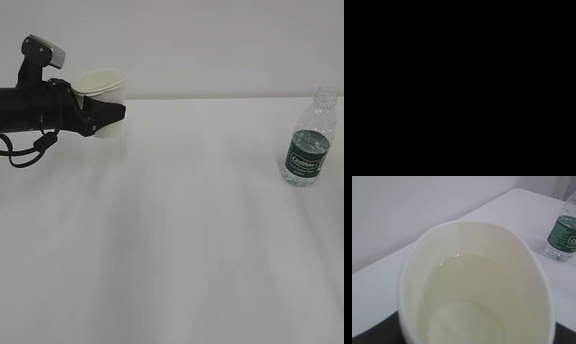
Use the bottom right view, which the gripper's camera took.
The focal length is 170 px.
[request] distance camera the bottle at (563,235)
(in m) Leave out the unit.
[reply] 0.336
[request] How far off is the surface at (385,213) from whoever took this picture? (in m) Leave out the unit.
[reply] 0.341
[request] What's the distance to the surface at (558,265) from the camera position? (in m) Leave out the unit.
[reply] 0.351
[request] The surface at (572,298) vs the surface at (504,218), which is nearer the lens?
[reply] surface at (572,298)
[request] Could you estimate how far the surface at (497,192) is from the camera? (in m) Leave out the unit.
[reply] 0.634
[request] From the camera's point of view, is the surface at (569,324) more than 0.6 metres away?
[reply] no
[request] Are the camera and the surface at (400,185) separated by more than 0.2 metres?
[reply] yes
